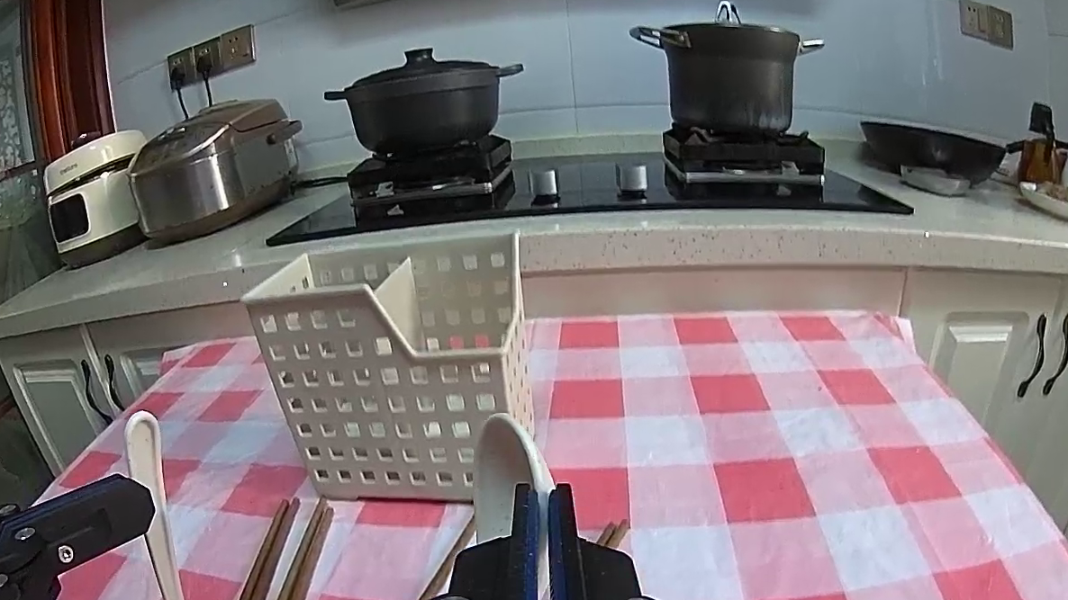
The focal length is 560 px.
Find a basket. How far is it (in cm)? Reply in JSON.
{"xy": [389, 351], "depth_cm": 28.5}
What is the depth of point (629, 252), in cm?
52.0
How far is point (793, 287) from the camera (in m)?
0.531
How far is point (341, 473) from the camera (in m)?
0.336
